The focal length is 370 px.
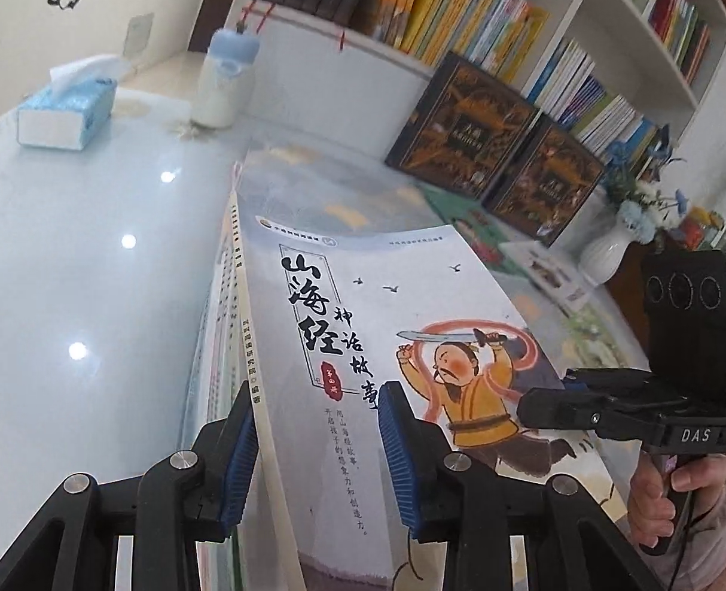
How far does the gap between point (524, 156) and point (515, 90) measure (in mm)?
134

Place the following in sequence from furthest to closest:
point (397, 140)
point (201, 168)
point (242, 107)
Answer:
point (397, 140)
point (242, 107)
point (201, 168)

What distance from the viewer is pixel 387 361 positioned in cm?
16.7

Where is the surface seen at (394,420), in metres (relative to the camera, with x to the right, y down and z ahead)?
(0.010, 0.035, 0.099)

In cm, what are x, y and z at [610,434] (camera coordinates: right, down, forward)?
(12.0, 6.5, 13.7)

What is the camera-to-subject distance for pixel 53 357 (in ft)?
0.506

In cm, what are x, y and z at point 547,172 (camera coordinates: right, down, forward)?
(36.9, -23.8, 63.0)

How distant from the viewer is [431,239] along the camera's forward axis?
0.840ft

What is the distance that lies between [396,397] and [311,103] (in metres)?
0.543

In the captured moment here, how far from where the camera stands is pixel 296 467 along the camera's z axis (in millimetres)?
112

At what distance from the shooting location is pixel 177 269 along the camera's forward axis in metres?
0.248

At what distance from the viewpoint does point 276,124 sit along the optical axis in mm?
539

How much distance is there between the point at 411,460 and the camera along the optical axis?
0.270 ft

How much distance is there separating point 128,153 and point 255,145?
0.175 metres

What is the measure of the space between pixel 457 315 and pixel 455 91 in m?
0.473

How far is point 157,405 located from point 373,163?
522 millimetres

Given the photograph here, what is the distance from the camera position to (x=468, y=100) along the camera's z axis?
0.529m

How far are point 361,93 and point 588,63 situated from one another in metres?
0.505

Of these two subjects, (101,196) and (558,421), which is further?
(101,196)

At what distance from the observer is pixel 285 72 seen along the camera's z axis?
0.481 meters

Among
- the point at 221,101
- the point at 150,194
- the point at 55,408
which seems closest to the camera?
the point at 55,408

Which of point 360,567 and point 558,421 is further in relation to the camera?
point 558,421
